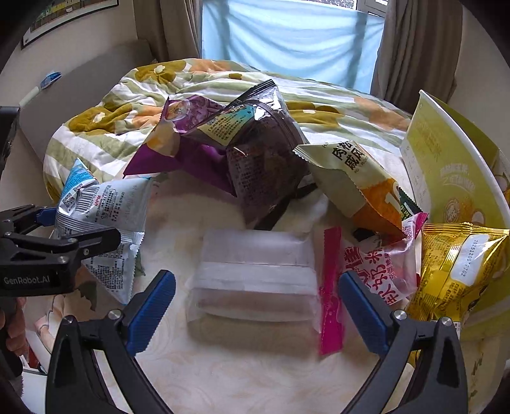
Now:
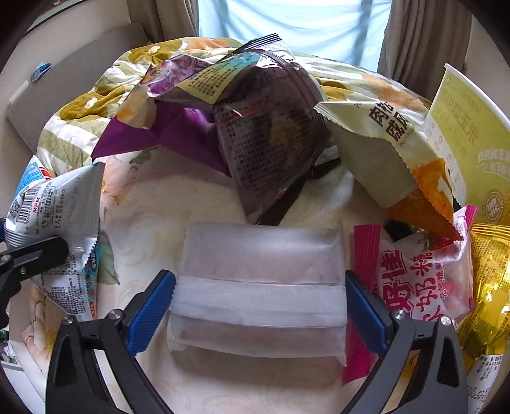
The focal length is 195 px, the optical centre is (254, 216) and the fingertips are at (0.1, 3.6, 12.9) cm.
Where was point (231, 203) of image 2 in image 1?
[236, 215]
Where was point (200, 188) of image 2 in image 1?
[212, 204]
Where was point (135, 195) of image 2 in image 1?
[159, 207]
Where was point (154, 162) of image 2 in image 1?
[172, 182]
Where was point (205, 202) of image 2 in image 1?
[216, 213]
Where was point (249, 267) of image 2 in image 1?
[249, 255]
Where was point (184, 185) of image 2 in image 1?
[199, 201]
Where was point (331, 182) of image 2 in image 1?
[311, 201]
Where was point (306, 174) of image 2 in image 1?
[291, 194]
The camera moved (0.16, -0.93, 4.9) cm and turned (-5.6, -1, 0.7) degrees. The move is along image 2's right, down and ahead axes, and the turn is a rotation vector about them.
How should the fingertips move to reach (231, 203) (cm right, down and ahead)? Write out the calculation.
Same point in image 1: (236, 215)
Lens distortion: small
Without the rotation = (236, 215) rotated by (5.6, 1, -0.7) degrees = (239, 196)
Disparity in x = 239 - 231 = 8 px, too small to triangulate
Estimated depth ~ 13.5 cm
Right of the camera = (x - centre x) * depth / focal length = (231 - 254) * 13.5 / 195 = -1.6 cm
Down from the camera = (y - centre y) * depth / focal length = (203 - 216) * 13.5 / 195 = -0.9 cm
From the fingertips = (right, down, depth) - fingertips = (-1.6, -0.9, 13.5) - (0.1, 3.6, 12.9) = (-1.7, -4.5, 0.6) cm
Between the fingers? no
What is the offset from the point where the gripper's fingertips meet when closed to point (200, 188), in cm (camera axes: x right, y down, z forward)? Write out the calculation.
Same point in image 1: (212, 204)
Lens distortion: small
Without the rotation = (212, 204) rotated by (5.6, 1, -0.7) degrees = (215, 185)
Disparity in x = 215 - 200 = 15 px
Pixels from centre = 215 - 254 = -39 px
Depth = (focal length * move right - pixels from centre * move ahead) / disparity = (195 * 0.16 - (-39) * 4.9) / 15 = (31.2 - (-191.1)) / 15 = 222.3 / 15 = 14.8 cm
Right of the camera = (x - centre x) * depth / focal length = (200 - 254) * 14.8 / 195 = -4.1 cm
Down from the camera = (y - centre y) * depth / focal length = (188 - 216) * 14.8 / 195 = -2.1 cm
From the fingertips = (right, down, depth) - fingertips = (-4.1, -2.1, 14.8) - (0.1, 3.6, 12.9) = (-4.2, -5.7, 1.9) cm
Between the fingers? no
